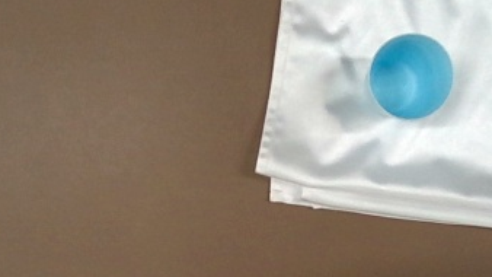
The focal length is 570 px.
- If a hook dragged the blue cup horizontally until it lined up with the picture's centre, would it move left or right?
- Left.
- After spinning the image a full circle, would the blue cup lie right or left of centre?
- Right.
